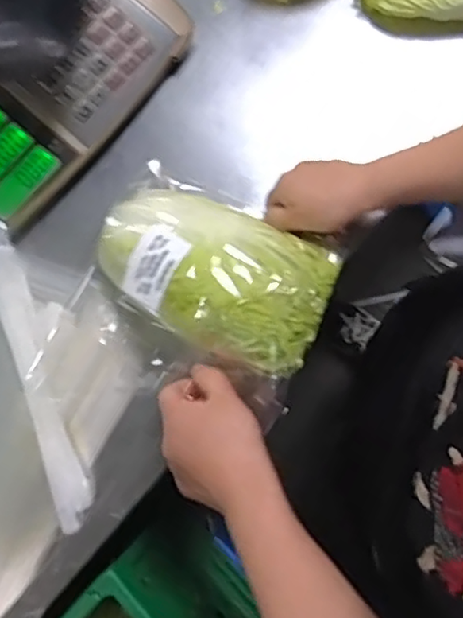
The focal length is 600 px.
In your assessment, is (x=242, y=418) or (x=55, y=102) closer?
(x=242, y=418)

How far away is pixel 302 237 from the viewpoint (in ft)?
1.608

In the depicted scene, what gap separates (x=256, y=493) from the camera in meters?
0.425

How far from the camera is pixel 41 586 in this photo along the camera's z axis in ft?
1.680

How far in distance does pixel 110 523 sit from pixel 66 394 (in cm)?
11.0

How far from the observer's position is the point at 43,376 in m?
0.541

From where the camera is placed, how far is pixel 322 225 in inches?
18.15

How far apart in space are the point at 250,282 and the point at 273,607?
202 mm

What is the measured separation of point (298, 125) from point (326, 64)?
0.072 metres

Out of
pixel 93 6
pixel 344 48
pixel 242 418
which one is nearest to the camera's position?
pixel 242 418

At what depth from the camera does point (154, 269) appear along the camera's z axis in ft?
1.536

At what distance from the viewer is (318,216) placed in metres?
0.456

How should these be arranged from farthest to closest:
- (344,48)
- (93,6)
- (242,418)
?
(344,48) > (93,6) > (242,418)

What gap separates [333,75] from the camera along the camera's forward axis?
59.1 cm

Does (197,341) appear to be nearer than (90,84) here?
Yes

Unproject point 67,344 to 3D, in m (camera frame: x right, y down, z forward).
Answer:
(-0.143, 0.027, 0.553)

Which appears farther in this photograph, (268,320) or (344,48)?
(344,48)

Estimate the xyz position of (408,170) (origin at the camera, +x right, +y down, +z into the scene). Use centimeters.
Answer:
(12.9, -10.1, 42.3)

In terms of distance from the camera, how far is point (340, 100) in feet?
1.939

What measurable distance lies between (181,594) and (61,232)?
0.342m

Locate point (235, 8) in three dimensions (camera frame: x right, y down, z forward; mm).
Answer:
(4, -317, 591)

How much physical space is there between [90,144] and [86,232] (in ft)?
0.275

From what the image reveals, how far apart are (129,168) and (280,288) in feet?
0.722
